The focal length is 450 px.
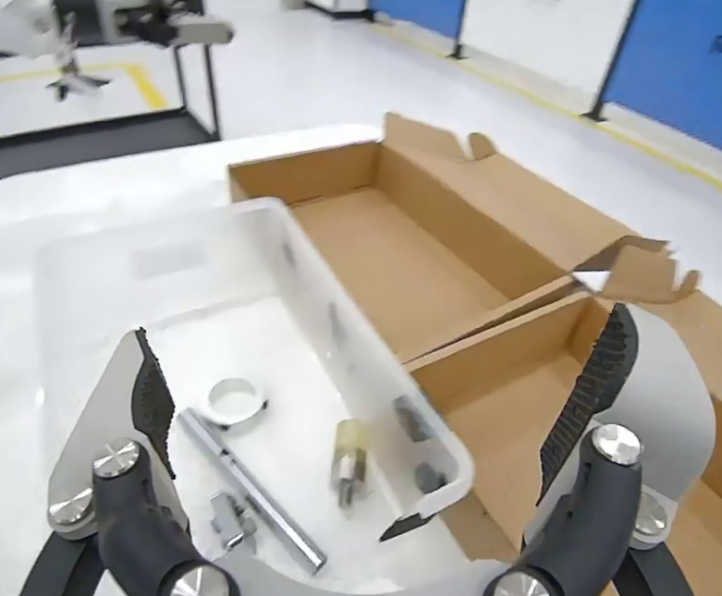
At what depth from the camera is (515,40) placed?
9.006 ft

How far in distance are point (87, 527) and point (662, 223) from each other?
2225 millimetres

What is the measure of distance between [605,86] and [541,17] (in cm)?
57.6

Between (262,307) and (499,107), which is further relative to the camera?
(499,107)

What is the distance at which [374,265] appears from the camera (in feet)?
1.66

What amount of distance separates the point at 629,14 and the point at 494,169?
2336 millimetres

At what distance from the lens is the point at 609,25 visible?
2.30 metres

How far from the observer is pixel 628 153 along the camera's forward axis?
227.3 centimetres

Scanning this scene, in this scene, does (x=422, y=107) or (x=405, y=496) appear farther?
(x=422, y=107)

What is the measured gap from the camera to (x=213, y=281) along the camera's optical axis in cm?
44.3

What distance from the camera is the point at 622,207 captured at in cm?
188.8

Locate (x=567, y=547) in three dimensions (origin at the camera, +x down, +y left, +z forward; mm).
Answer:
(38, -31, 65)

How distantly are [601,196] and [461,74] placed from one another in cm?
150.7

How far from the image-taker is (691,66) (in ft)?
6.85

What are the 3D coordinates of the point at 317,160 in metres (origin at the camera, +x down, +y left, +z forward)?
(-0.169, 0.057, 0.552)

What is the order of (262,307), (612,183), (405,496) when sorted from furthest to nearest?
(612,183), (262,307), (405,496)

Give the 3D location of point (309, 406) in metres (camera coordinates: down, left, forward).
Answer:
(0.089, 0.045, 0.374)

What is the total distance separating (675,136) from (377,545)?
9.464ft

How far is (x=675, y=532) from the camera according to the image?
307 millimetres

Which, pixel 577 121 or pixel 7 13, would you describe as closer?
pixel 7 13

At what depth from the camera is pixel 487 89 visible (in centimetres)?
279.3

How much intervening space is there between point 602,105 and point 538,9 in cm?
69.3

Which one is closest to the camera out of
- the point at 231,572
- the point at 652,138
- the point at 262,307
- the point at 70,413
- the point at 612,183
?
the point at 231,572
